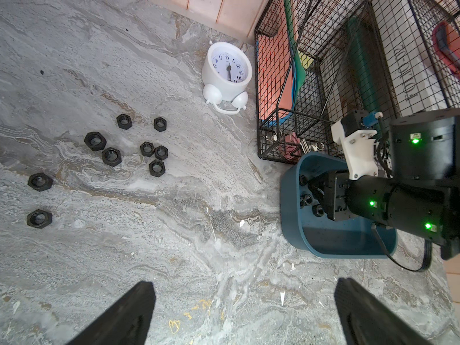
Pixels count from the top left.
The arm brings its fingertips to the white alarm clock by translating the gripper 34 millimeters to the left, 93 millimeters up and 330 millimeters forward.
The off-center distance of the nut at (40, 181) from the gripper centerline is 240 millimeters to the left.
The remaining forward travel before the fingers are even with the nut at (40, 181) is 137 millimeters.
From the hand's current position, the teal storage box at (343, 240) is to the right.
Ignoring sideways offset, the teal storage box is ahead of the fingertips along the gripper's pointing direction by 233 millimeters.
